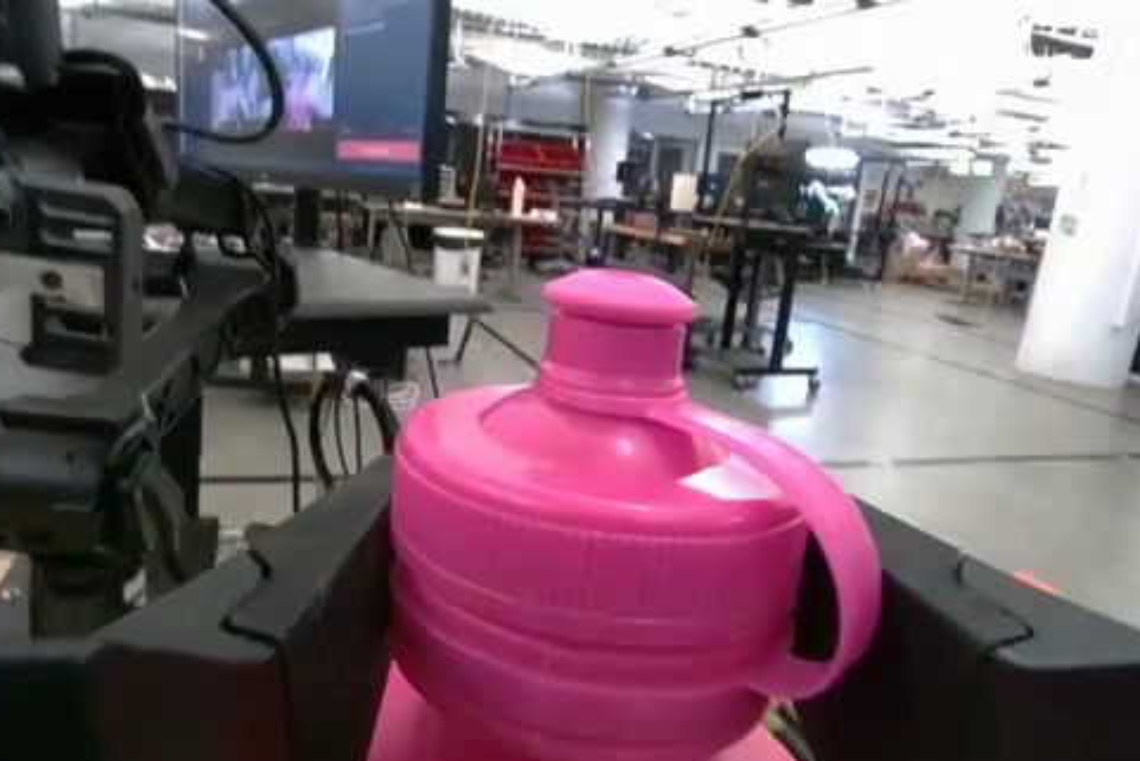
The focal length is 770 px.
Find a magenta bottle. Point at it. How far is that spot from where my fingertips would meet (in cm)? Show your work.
Where the fingertips would meet: pixel (577, 485), depth ≈ 10.9 cm
Magenta bottle: pixel (610, 513), depth ≈ 7.1 cm
Ahead = object depth - fingertip depth = 7.1 - 10.9 = -3.8 cm
Right of the fingertips ≈ -0.1 cm
Down from the fingertips ≈ -0.4 cm
Distance = √(ahead² + right² + down²) = √((-3.8)² + (-0.1)² + (-0.4)²) = 3.8 cm
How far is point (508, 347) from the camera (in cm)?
501.7
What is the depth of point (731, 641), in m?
0.074
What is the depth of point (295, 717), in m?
0.064
